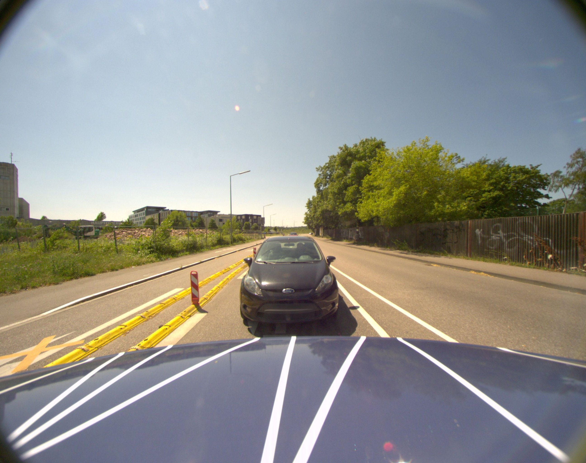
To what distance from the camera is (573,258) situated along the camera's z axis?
7.10m

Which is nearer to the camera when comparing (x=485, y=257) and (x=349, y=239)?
(x=485, y=257)

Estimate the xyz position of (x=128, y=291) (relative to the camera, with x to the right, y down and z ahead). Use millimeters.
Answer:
(-4998, 1723, 6189)

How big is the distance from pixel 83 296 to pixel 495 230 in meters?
15.8

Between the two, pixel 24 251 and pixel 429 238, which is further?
pixel 24 251

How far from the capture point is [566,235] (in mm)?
7234

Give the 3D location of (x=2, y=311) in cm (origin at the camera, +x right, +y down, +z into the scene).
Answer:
(-652, 173, 461)

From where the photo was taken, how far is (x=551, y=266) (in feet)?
25.0

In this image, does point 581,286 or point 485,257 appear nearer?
point 581,286

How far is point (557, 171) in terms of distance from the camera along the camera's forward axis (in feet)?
162

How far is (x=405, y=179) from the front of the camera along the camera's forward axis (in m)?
14.8

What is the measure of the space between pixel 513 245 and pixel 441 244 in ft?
12.7

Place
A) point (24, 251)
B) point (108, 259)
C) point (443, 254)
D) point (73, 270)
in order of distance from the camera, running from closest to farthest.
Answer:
point (73, 270) → point (108, 259) → point (443, 254) → point (24, 251)

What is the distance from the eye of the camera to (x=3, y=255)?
13.5m

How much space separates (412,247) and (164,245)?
56.5ft

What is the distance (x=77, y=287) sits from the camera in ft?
21.3

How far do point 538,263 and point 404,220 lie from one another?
8.68 metres

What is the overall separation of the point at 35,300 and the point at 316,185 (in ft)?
112

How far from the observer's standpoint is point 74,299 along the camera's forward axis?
5.38 metres

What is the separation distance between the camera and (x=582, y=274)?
6696mm

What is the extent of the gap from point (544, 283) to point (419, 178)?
9293 mm

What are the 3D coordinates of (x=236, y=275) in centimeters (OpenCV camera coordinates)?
(-221, 161, 788)

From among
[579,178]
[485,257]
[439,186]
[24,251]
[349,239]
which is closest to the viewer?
[485,257]
